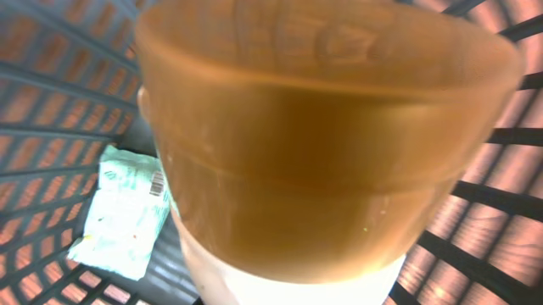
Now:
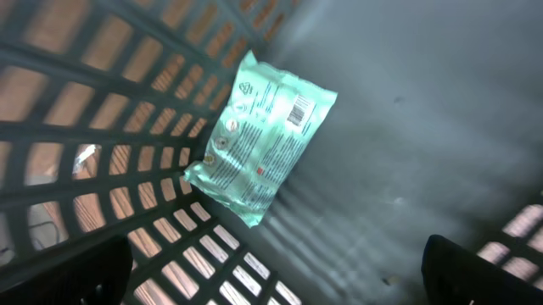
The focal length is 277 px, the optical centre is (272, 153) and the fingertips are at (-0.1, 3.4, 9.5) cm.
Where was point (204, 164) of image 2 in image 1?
[86, 241]
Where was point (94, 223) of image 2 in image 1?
out of view
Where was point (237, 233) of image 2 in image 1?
[127, 286]
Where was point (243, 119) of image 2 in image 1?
[113, 199]
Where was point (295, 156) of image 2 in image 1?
[162, 218]
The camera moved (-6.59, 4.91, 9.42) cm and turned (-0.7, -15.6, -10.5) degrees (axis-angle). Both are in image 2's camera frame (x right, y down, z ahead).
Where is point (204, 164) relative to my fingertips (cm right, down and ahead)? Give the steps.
Match in image 1: (86, 241)
Lens distortion: small
With the camera's turn undone = (86, 241) rotated by (0.7, 15.6, 10.5) degrees = (170, 202)
Shift in y = 202 - 164 = 38 px
Pixels from centre = 202 - 153 = 49 px
Depth = (focal length · move down - pixels from centre · move ahead) / shift = (277 · 4.91 - 49 · 9.42) / 38 = (1360.07 - 461.58) / 38 = 898.49 / 38 = 23.6 cm
Right of the camera = (x - centre x) · depth / focal length = (204 - 272) · 23.6 / 277 = -5.8 cm
Down from the camera = (y - centre y) · depth / focal length = (164 - 153) · 23.6 / 277 = 0.9 cm
From the fingertips = (right, down, depth) - fingertips = (-5.8, 0.9, 23.6) - (-0.1, 3.4, 9.5) = (-5.7, -2.5, 14.1) cm
Between the fingers? no
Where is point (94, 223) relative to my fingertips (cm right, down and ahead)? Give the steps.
Match in image 1: out of view, so can't triangulate
Depth ≈ 17.8 cm
Right of the camera ≈ -11.6 cm
Down from the camera ≈ 4.6 cm
From the fingertips = (right, down, depth) - fingertips = (-11.6, 4.6, 17.8) - (-0.1, 3.4, 9.5) = (-11.5, 1.2, 8.3) cm
Between the fingers? no
